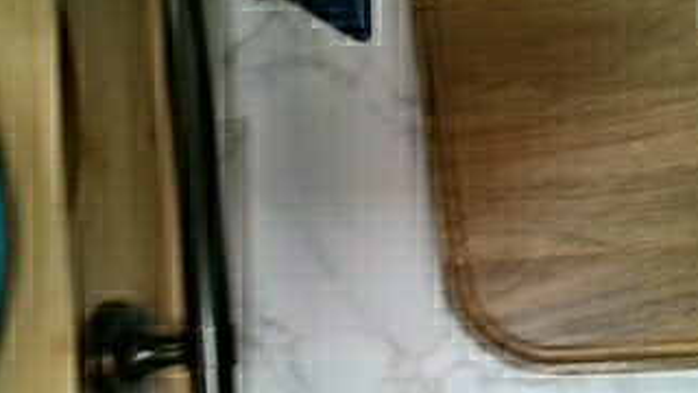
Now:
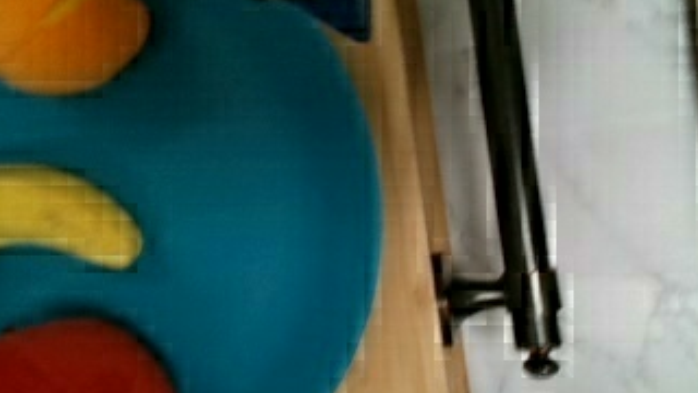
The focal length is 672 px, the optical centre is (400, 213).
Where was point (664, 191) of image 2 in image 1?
[397, 260]
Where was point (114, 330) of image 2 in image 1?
out of view
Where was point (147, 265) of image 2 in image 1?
out of view
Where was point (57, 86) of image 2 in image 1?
out of view
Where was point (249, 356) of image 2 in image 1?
out of view
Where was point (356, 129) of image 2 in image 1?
out of view
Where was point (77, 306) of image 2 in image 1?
out of view
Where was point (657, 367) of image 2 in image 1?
out of view
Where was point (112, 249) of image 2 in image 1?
out of view
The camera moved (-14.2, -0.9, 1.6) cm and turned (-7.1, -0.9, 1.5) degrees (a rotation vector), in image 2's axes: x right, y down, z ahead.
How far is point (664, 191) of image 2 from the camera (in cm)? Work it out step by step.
Same point in image 1: (397, 260)
Lens distortion: small
Corrected for the turn = (397, 260) rotated by (7.1, 0.9, -1.5) degrees = (408, 177)
Parallax in x = 408 - 664 = -256 px
Pixels from centre = 408 - 400 = 8 px
Depth = (focal length × move right - pixels from centre × move ahead) / parallax = (672 × (-14.2) - 8 × 1.6) / (-256) = (-9542.4 - 12.8) / (-256) = -9555.2 / (-256) = 37.3 cm
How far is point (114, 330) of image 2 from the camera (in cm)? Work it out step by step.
Same point in image 1: out of view, so can't triangulate
Depth ≈ 25.8 cm
